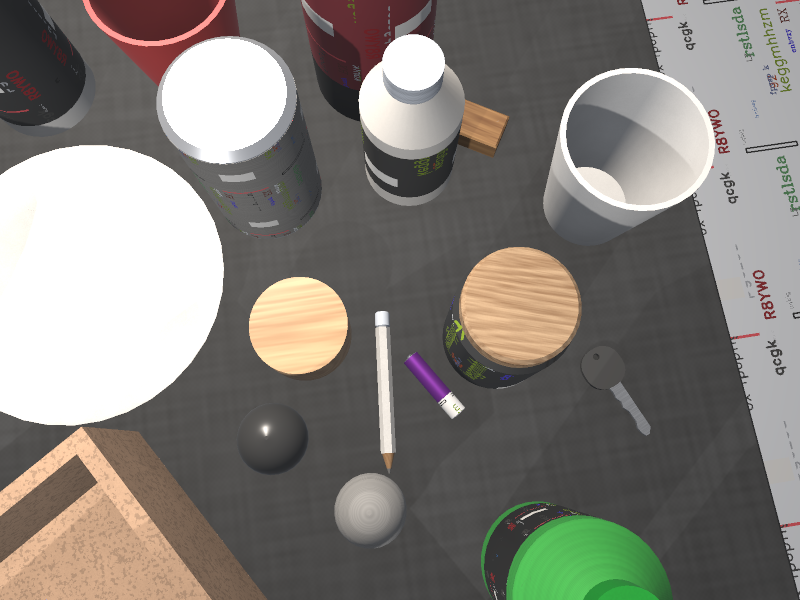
extra camera distance the cup at pixel (625, 154) compared to the ball at pixel (370, 510):
6 centimeters
camera depth of the battery at pixel (434, 385):
40 centimeters
the pencil at pixel (385, 388)–the cup at pixel (625, 154) distance:
20 centimeters
the pencil at pixel (385, 388) depth value:
40 centimeters
nearest to cam (the point at (486, 355)|the point at (93, 308)):
the point at (486, 355)
3D dist the battery at pixel (434, 385) to the ball at pixel (370, 510):
8 centimeters
camera depth of the point at (505, 529):
35 centimeters
distance camera to the point at (69, 211):
43 centimeters
